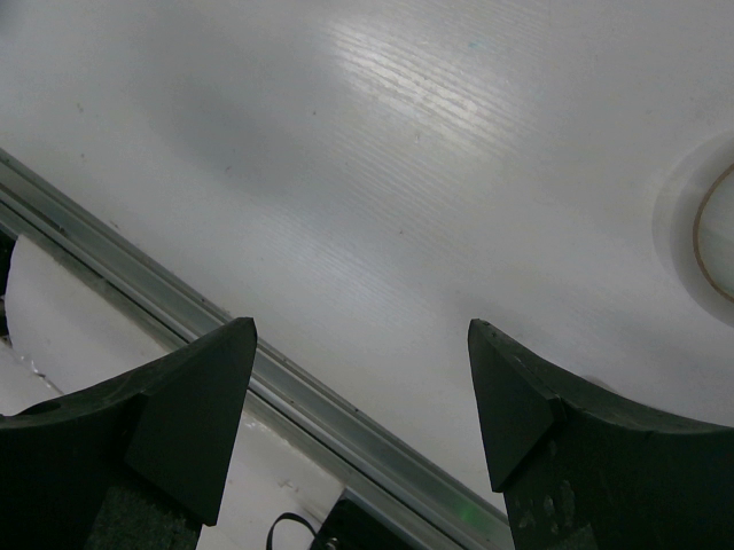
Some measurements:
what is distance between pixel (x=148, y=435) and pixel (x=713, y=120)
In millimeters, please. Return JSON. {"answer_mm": 277}
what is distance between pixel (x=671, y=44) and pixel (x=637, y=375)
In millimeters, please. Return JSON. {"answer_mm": 180}
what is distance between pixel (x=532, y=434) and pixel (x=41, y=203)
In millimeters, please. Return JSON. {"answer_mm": 506}
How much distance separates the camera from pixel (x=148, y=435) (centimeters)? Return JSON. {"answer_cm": 8}
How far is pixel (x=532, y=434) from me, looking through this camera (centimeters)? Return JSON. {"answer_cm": 9}
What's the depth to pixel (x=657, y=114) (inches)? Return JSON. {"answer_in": 9}
